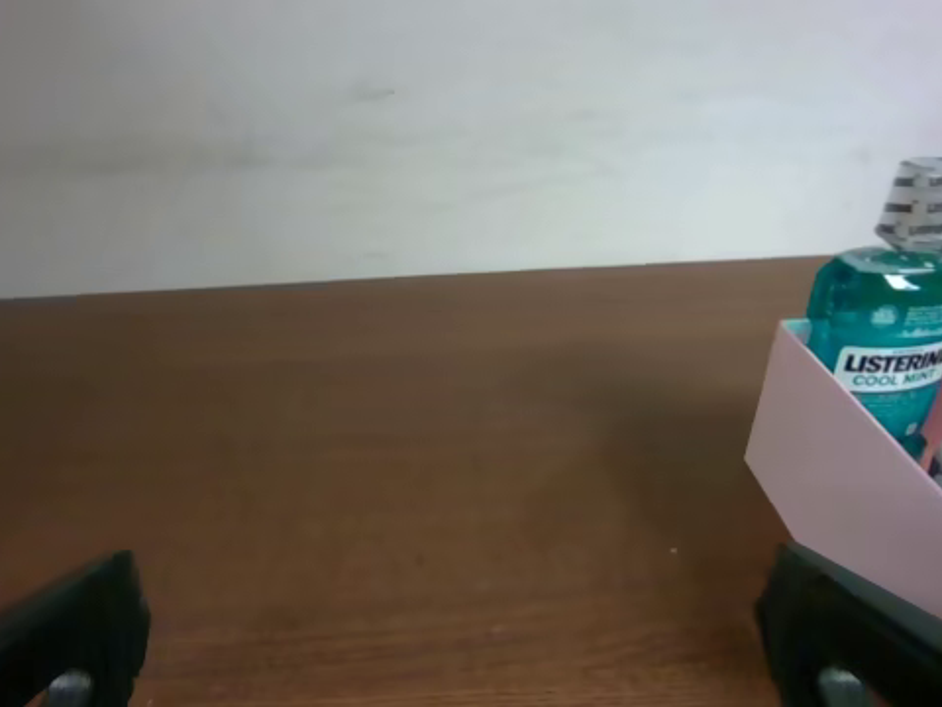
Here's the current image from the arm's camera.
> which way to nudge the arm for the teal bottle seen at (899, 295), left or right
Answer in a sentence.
To grasp the teal bottle seen at (899, 295), the jaws have to slide right.
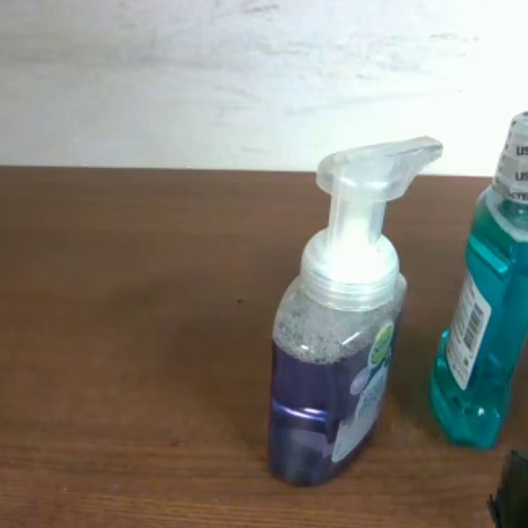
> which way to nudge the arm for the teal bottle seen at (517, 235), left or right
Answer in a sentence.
To grasp the teal bottle seen at (517, 235), the jaws have to slide right.
